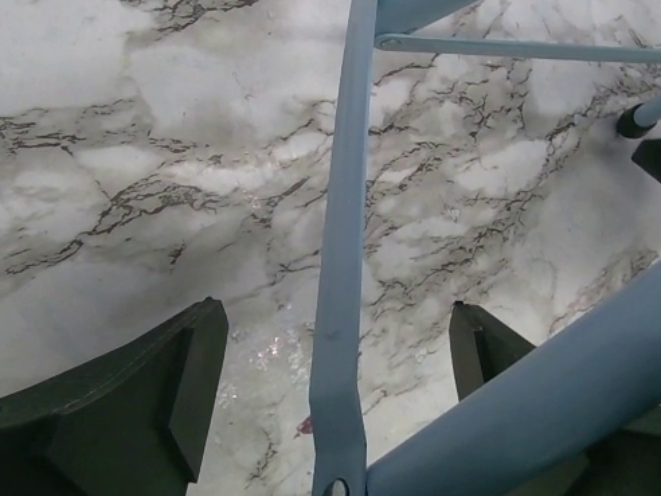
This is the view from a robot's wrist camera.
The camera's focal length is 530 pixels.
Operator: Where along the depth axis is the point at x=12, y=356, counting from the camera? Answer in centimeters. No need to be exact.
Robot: around 16 centimeters
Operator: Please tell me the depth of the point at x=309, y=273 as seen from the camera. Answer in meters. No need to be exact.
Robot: around 0.21 meters
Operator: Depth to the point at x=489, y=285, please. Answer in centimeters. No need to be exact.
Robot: around 27 centimeters
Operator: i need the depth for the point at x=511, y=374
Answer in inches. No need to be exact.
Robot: around 3 inches
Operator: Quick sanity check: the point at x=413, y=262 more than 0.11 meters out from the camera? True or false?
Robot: true
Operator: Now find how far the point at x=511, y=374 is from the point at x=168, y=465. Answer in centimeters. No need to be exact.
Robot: around 7 centimeters
